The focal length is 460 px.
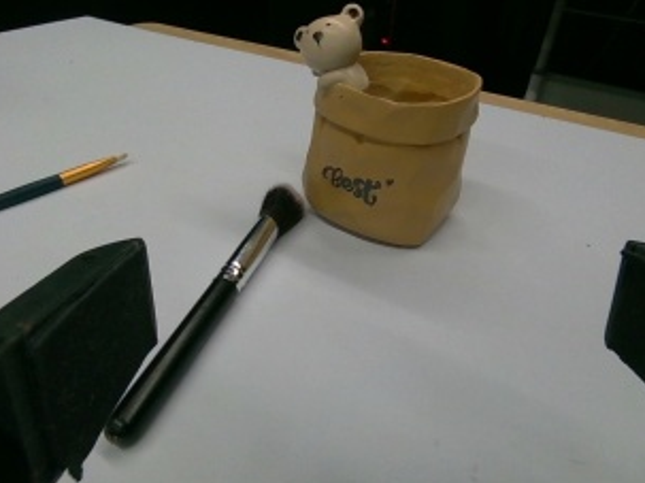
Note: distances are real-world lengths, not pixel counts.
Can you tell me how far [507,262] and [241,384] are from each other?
14.2 cm

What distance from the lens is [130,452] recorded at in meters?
0.15

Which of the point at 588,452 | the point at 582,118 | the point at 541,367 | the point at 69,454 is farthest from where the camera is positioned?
the point at 582,118

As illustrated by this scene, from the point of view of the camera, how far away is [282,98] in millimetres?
409

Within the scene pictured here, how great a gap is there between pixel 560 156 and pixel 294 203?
8.33 inches

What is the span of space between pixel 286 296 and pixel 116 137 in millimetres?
214

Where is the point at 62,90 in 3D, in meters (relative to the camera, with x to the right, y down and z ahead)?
(-0.230, -0.134, 0.413)

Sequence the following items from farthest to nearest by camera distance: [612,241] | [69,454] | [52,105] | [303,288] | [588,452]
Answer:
1. [52,105]
2. [612,241]
3. [303,288]
4. [588,452]
5. [69,454]

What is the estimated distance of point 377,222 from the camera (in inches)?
8.92

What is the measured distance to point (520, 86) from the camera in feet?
5.46

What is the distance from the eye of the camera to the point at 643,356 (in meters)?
0.08

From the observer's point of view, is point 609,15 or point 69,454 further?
point 609,15

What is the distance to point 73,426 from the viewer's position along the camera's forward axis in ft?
0.21

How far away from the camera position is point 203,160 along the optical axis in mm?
312

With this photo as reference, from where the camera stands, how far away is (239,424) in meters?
0.16

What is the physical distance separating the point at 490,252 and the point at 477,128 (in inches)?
6.65

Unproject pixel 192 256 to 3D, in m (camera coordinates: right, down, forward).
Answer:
(-0.064, 0.007, 0.230)

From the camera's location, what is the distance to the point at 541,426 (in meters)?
0.16

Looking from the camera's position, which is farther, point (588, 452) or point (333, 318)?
point (333, 318)

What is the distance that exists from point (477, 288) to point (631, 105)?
1638 mm

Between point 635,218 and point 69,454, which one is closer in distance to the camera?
point 69,454

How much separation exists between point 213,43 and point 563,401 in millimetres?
606

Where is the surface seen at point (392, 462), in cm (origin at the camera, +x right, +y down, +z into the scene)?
(2.2, 7.0, 14.6)
